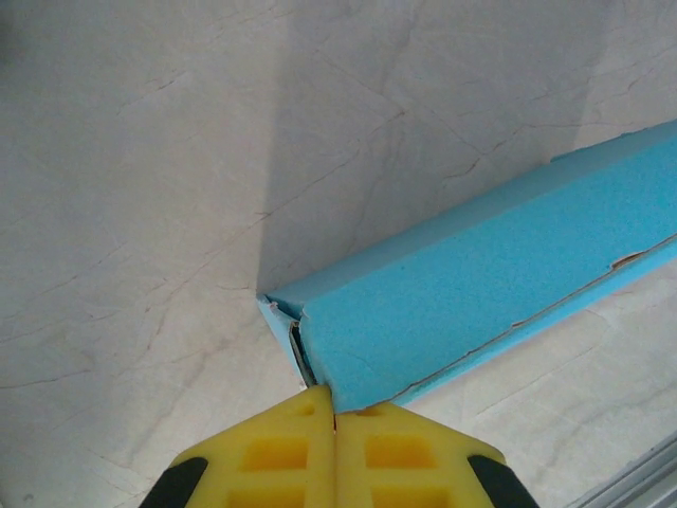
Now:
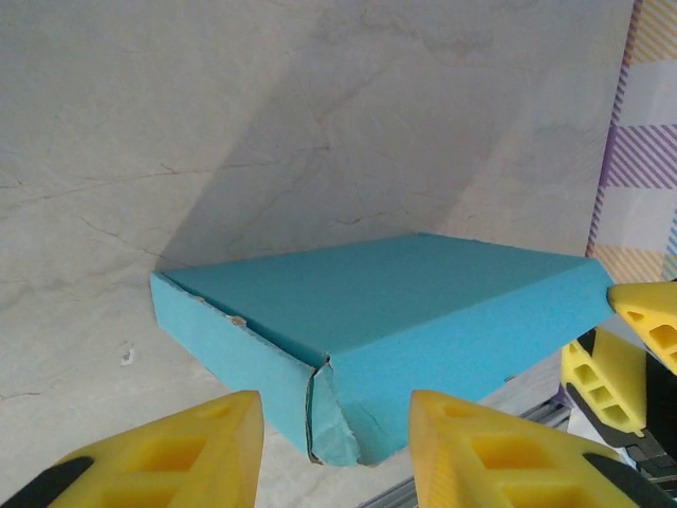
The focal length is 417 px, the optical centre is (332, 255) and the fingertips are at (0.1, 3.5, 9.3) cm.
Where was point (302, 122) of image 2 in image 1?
[363, 104]
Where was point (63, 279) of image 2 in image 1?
[226, 338]
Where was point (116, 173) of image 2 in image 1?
[224, 238]
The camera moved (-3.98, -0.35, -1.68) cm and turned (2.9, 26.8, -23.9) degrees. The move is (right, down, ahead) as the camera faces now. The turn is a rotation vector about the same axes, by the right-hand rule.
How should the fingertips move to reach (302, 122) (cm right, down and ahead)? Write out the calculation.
Same point in image 1: (363, 104)
Lens distortion: small
With the camera's turn undone = (363, 104) rotated by (-2.9, -26.8, 23.9) degrees = (225, 106)
Parallax in x = 225 - 302 = -77 px
Pixels from centre = 225 - 332 = -107 px
Depth = (focal length × move right - pixels from centre × move ahead) / parallax = (417 × (-3.98) - (-107) × (-1.68)) / (-77) = (-1659.66 - 179.76) / (-77) = -1839.42 / (-77) = 23.9 cm
Right of the camera = (x - centre x) × depth / focal length = (302 - 332) × 23.9 / 417 = -1.7 cm
Down from the camera = (y - centre y) × depth / focal length = (122 - 255) × 23.9 / 417 = -7.6 cm
From the fingertips = (right, down, depth) - fingertips = (-1.7, -7.6, 23.9) - (0.1, 3.5, 9.3) = (-1.8, -11.1, 14.6) cm
Would closing now pinch that exact spot? no
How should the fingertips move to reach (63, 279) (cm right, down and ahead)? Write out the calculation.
Same point in image 1: (226, 338)
Lens distortion: small
With the camera's turn undone = (226, 338) rotated by (-2.9, -26.8, 23.9) degrees = (-70, 273)
Parallax in x = -70 - 63 = -133 px
Pixels from centre = -70 - 332 = -402 px
Depth = (focal length × move right - pixels from centre × move ahead) / parallax = (417 × (-3.98) - (-402) × (-1.68)) / (-133) = (-1659.66 - 675.36) / (-133) = -2335.02 / (-133) = 17.6 cm
Right of the camera = (x - centre x) × depth / focal length = (63 - 332) × 17.6 / 417 = -11.4 cm
Down from the camera = (y - centre y) × depth / focal length = (279 - 255) × 17.6 / 417 = 1.0 cm
From the fingertips = (right, down, depth) - fingertips = (-11.4, 1.0, 17.6) - (0.1, 3.5, 9.3) = (-11.5, -2.5, 8.3) cm
Would closing now pinch that exact spot? no
